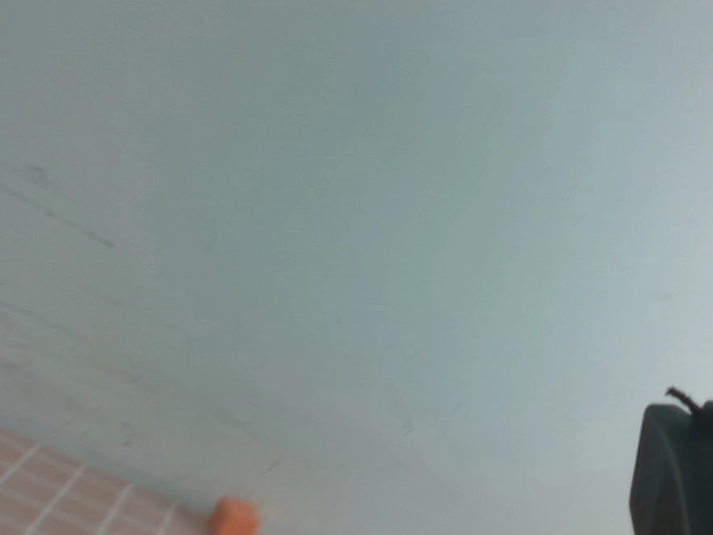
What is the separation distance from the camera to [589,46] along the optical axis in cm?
60.4

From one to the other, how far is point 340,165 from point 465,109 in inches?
4.60

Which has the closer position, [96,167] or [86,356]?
[96,167]

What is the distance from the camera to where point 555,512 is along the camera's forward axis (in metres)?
0.74

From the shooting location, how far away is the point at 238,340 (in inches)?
26.94

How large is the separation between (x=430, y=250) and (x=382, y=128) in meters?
0.12

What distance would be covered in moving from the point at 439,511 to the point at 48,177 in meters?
0.48

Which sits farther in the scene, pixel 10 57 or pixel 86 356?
pixel 86 356

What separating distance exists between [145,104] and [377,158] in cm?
19.7

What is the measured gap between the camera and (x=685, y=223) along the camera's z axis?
64.8 centimetres

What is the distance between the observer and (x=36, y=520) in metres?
0.63

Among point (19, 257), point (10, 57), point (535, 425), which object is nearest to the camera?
point (10, 57)

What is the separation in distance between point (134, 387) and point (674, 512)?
2.168ft

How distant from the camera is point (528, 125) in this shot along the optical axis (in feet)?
2.04

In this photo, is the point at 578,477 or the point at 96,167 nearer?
the point at 96,167

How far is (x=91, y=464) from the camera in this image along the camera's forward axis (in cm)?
73.1

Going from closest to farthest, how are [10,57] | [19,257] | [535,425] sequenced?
1. [10,57]
2. [19,257]
3. [535,425]

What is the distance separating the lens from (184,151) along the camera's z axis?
0.63 m

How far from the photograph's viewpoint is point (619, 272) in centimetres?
66.1

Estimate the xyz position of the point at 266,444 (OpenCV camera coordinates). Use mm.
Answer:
(-87, 172, 718)

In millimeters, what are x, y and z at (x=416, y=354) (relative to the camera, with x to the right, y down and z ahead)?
(57, 82, 686)

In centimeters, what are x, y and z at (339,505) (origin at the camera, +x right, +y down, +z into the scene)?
(-1.7, 24.0, 73.9)

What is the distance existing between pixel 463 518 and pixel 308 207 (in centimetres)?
35.9
